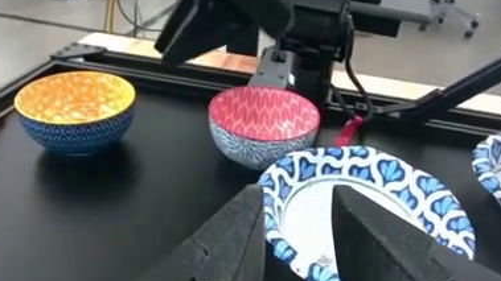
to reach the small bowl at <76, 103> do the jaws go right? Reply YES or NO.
NO
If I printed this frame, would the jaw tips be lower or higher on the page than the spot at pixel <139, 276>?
higher
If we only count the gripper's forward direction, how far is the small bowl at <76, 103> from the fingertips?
0.369 meters
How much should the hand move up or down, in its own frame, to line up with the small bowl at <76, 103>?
down by 0.084 meters
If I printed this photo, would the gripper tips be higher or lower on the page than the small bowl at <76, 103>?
lower
